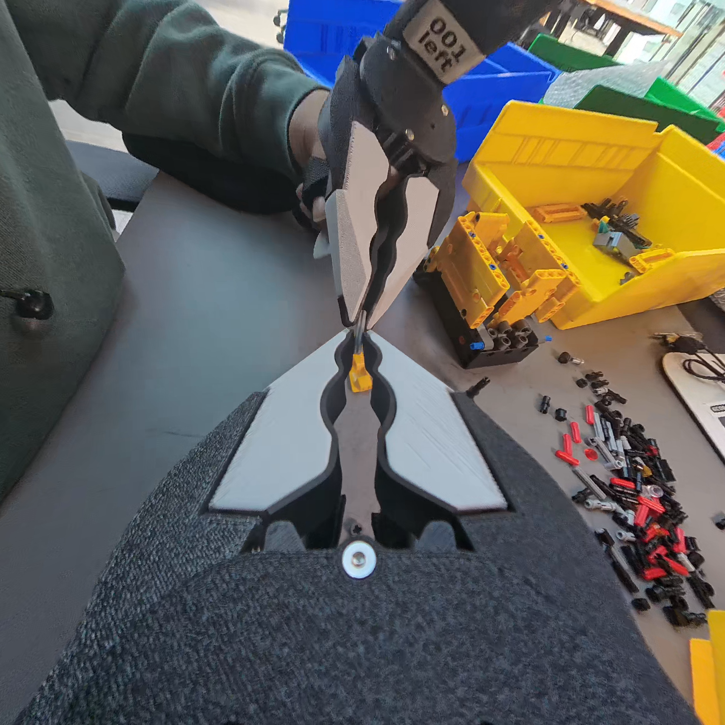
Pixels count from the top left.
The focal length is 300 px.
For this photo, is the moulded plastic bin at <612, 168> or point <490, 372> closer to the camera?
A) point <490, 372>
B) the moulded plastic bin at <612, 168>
A

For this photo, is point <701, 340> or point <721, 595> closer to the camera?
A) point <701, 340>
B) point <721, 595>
B

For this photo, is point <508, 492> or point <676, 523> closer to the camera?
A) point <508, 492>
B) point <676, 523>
A

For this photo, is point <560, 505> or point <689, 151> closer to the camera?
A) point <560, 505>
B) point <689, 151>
A

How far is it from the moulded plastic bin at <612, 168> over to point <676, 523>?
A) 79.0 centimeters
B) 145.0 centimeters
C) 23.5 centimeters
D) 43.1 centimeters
D

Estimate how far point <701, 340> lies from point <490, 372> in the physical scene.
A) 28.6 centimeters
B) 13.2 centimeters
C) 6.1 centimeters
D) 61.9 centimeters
A

